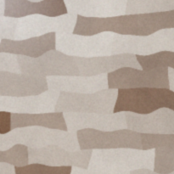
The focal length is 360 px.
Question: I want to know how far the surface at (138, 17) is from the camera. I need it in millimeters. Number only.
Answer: 318

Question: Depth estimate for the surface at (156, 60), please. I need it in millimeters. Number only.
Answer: 309

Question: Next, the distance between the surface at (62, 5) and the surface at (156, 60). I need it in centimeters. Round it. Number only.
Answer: 10

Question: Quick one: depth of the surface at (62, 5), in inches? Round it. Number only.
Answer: 14

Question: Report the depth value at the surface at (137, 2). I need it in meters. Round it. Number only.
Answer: 0.32

